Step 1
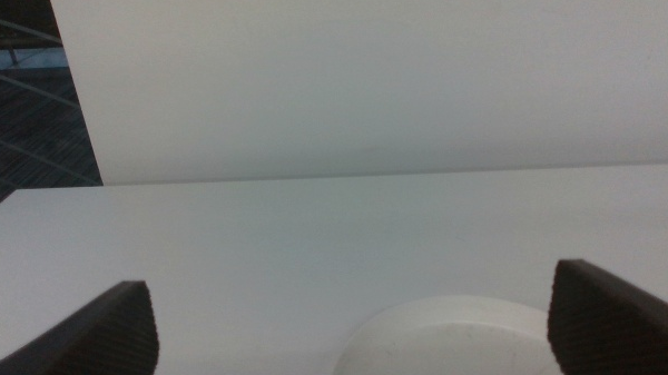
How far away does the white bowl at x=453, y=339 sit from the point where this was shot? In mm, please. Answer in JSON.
{"result_mm": 355}
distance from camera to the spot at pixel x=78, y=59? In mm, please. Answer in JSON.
{"result_mm": 554}
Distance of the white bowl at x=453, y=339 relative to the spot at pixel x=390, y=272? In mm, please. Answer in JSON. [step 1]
{"result_mm": 89}
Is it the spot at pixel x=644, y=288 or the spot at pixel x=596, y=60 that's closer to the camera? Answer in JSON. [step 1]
{"result": "spot at pixel x=644, y=288"}
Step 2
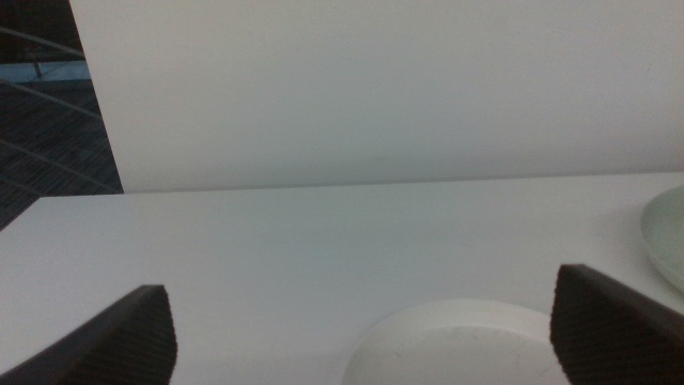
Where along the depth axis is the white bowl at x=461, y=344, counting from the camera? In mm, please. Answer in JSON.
{"result_mm": 349}
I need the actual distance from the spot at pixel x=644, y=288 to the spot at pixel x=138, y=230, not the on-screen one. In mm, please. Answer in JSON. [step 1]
{"result_mm": 446}
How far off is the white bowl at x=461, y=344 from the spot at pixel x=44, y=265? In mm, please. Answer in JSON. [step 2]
{"result_mm": 382}
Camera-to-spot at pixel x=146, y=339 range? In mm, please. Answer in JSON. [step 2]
{"result_mm": 106}
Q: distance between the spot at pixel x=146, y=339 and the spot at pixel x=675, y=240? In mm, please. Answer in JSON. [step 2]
{"result_mm": 506}
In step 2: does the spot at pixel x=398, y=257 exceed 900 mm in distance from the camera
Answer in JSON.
{"result": false}
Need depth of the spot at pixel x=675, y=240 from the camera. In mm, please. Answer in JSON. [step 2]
{"result_mm": 461}
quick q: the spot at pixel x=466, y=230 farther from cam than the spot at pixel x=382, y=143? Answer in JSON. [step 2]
{"result": false}
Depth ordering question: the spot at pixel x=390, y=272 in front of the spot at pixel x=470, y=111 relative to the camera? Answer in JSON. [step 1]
{"result": true}
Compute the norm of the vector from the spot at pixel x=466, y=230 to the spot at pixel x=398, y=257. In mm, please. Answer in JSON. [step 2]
{"result_mm": 86}
